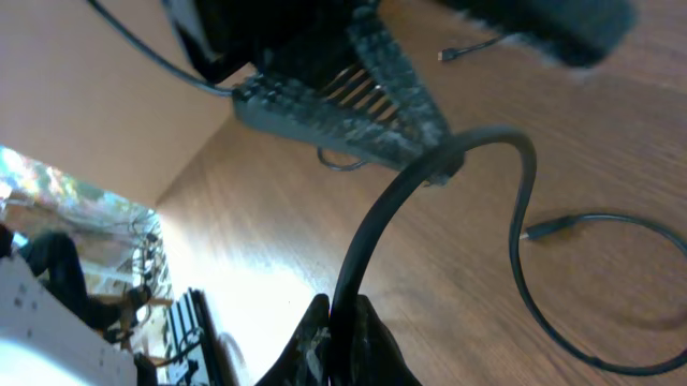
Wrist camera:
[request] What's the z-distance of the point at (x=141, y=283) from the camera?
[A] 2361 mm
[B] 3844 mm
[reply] A
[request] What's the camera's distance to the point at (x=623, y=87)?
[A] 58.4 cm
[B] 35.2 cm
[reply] B
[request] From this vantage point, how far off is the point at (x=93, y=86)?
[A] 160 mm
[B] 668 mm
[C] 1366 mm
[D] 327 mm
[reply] B
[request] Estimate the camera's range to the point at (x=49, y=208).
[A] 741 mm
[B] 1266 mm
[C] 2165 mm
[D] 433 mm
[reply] C
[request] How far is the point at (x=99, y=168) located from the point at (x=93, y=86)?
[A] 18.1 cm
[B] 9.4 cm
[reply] A
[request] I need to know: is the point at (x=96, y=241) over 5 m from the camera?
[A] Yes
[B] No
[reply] B
